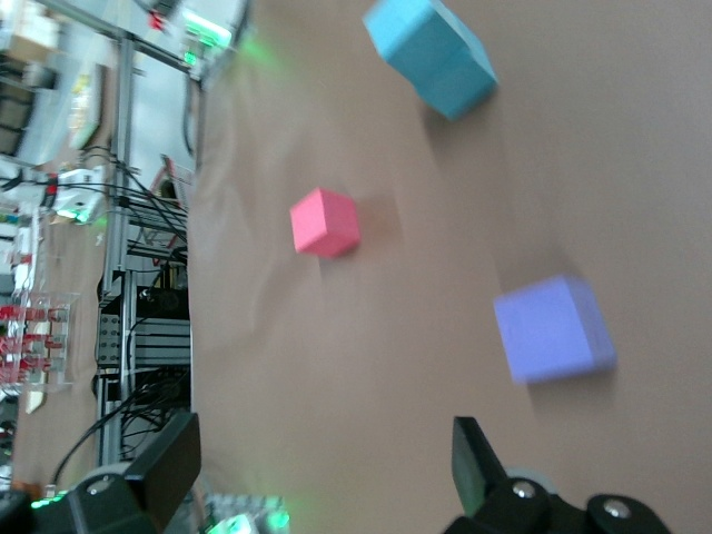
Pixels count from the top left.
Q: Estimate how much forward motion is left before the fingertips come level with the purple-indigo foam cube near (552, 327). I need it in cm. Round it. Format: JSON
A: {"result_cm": 14}
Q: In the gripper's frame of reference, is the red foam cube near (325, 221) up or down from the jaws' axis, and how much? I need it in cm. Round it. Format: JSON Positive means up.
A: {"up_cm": 7}
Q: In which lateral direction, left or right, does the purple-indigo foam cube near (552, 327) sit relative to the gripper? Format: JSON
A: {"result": "right"}
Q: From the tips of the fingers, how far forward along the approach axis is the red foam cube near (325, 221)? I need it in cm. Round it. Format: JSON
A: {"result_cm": 34}
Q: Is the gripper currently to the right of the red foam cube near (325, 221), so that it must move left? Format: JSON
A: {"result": true}
